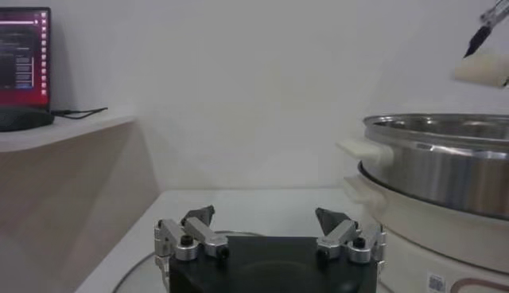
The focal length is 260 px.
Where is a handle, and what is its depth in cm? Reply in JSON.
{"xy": [374, 153], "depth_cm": 31.9}
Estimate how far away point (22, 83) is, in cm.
60.7
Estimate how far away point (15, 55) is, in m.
0.61
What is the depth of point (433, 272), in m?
0.30
